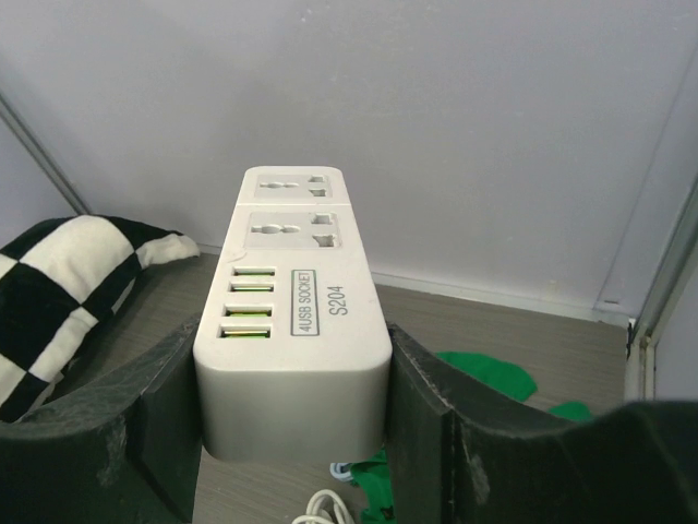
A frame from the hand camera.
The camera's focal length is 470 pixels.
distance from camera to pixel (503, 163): 63 centimeters
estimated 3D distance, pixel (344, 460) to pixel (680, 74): 54 centimeters
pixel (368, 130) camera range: 67 centimeters
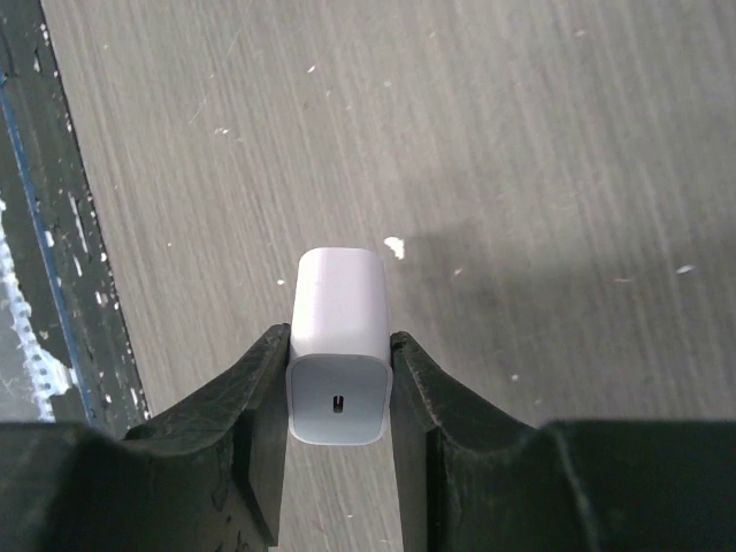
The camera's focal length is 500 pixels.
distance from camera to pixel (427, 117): 19 centimeters
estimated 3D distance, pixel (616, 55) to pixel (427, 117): 6 centimeters
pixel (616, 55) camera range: 16 centimeters
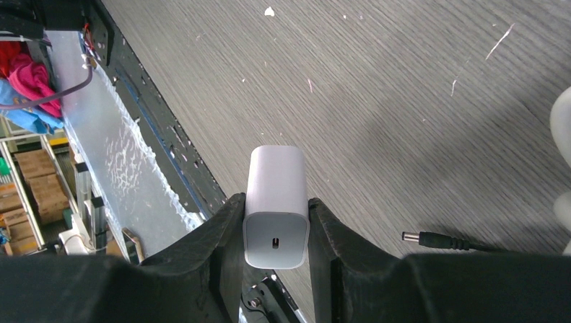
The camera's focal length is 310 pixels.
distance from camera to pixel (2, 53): 80 centimeters
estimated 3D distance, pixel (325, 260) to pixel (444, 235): 13 centimeters
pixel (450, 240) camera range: 17 centimeters
